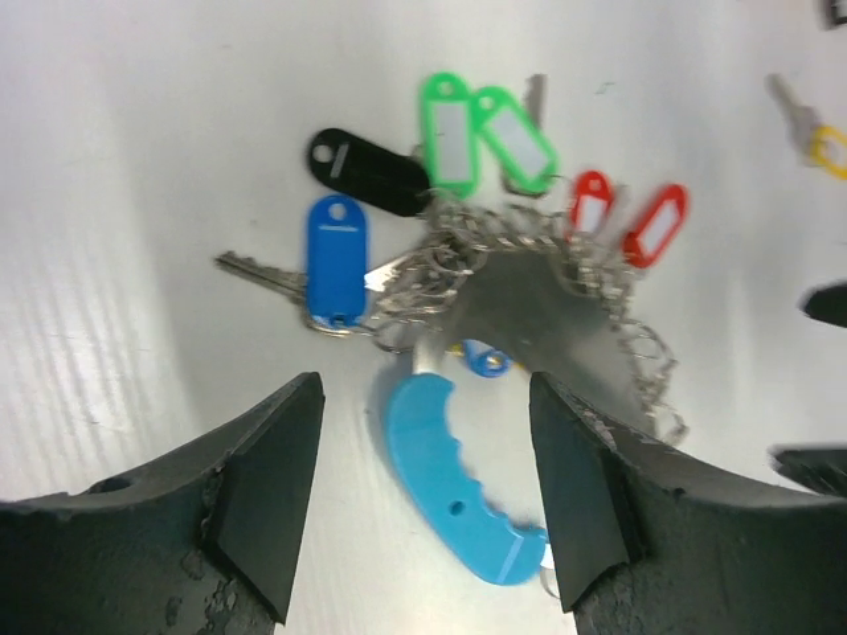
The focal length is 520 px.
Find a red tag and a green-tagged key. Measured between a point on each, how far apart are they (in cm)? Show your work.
Red tag: at (649, 238), depth ~ 24.8 cm
Green-tagged key: at (524, 152), depth ~ 21.7 cm
Offset across the image ~ 7.3 cm
Depth offset = 24.8 - 21.7 = 3.1 cm
Distance = sqrt(offset across the image**2 + depth offset**2) = sqrt(7.3**2 + 3.1**2) = 7.9 cm
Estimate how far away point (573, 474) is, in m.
0.102
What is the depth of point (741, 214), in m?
0.276
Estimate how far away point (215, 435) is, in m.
0.097
